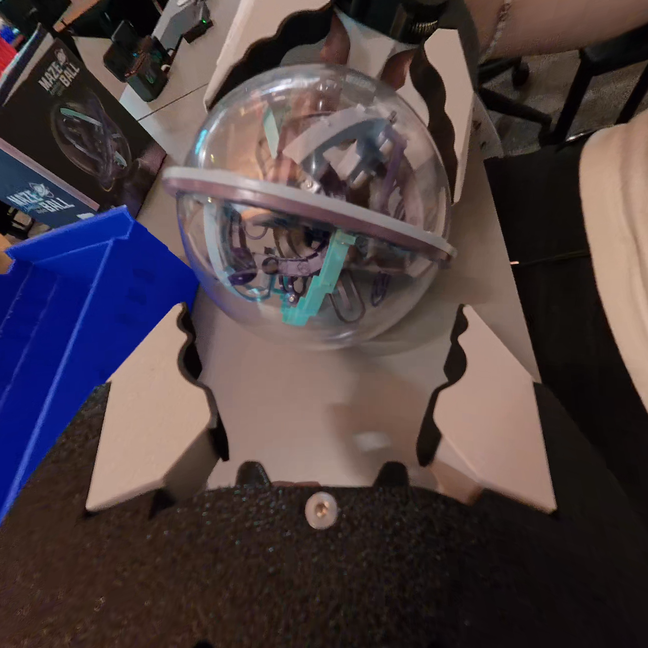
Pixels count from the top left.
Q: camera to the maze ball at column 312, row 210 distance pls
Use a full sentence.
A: In camera coordinates, the maze ball at column 312, row 210 has a depth of 91 mm.
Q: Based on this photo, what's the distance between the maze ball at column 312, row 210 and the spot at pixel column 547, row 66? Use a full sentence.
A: The maze ball at column 312, row 210 and the spot at pixel column 547, row 66 are 1755 mm apart.
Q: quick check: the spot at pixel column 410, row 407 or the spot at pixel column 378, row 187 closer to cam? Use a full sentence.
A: The nearer to the camera, of the spot at pixel column 410, row 407 and the spot at pixel column 378, row 187, is the spot at pixel column 378, row 187.
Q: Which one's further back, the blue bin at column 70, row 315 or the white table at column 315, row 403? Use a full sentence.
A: In this photo, of the blue bin at column 70, row 315 and the white table at column 315, row 403, the more distant one is the blue bin.
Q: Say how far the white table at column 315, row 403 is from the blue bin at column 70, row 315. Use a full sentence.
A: The distance separating the white table at column 315, row 403 and the blue bin at column 70, row 315 is roughly 361 mm.
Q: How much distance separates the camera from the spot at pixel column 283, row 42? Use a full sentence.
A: The camera sees the spot at pixel column 283, row 42 at a depth of 146 mm.
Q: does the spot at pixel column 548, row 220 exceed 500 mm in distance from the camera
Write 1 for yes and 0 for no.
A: 0
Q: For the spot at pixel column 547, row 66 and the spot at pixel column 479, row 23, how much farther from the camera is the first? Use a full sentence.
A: The camera's distance to the spot at pixel column 547, row 66 is greater than its distance to the spot at pixel column 479, row 23 by 920 mm.
